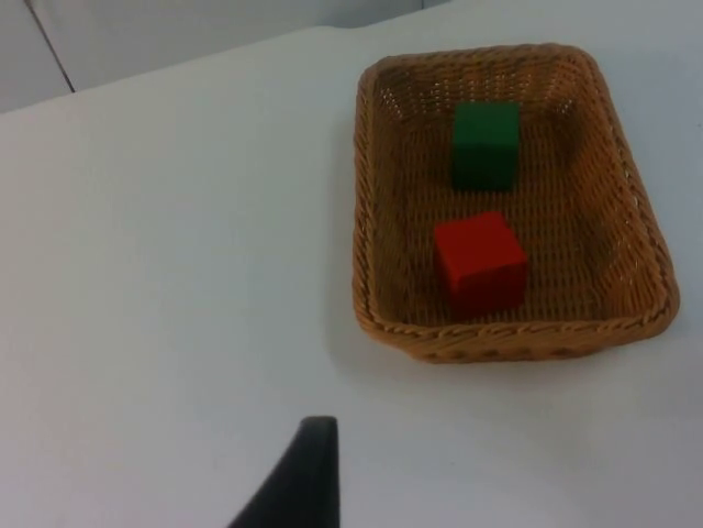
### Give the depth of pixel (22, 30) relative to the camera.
Looks like 0.649 m.

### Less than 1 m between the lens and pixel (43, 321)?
Yes

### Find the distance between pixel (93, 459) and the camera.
Around 0.443 m.

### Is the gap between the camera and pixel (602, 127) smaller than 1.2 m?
Yes

